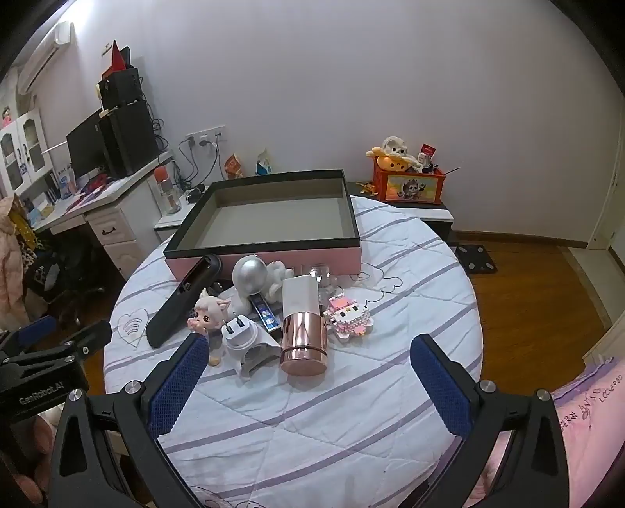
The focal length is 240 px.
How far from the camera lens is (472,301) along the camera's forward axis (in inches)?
10.52

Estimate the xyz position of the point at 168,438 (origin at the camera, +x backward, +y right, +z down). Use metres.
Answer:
(-0.171, -0.145, 0.177)

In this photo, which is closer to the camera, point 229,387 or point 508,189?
point 229,387

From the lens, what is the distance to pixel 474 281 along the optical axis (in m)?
1.171

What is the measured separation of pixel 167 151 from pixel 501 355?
82.57 inches

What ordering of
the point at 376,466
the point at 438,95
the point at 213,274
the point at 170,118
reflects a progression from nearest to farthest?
the point at 376,466 < the point at 213,274 < the point at 438,95 < the point at 170,118

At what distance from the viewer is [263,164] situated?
1106mm

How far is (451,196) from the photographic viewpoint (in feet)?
4.105

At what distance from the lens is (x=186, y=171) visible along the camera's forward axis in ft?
4.015

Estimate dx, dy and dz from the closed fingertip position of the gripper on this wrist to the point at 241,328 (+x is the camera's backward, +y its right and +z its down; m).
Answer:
(-0.087, -0.064, 0.021)

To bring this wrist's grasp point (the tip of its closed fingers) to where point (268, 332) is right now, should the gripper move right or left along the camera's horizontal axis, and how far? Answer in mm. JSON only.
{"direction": "left", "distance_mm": 45}

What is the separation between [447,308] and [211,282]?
0.977 ft

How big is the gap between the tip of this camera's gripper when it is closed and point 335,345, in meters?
0.131

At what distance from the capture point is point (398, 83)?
857 millimetres

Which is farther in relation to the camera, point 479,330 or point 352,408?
point 479,330

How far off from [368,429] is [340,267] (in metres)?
0.204

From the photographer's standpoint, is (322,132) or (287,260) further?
(322,132)

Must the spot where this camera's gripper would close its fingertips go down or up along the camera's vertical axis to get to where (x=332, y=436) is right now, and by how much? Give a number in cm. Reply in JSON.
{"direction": "down", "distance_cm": 11.4}

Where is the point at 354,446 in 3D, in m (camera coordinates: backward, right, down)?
(-0.167, 0.041, 0.157)

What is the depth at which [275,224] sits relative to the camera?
42.4 cm

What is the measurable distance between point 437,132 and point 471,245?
2.665 feet

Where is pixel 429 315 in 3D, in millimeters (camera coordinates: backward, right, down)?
(-260, 146, 58)

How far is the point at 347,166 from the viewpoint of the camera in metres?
1.202

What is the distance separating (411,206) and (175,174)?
1323mm

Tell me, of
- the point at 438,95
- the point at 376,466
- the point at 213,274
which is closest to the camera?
the point at 376,466

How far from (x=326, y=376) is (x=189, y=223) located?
0.332 metres

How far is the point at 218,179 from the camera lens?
1.271m
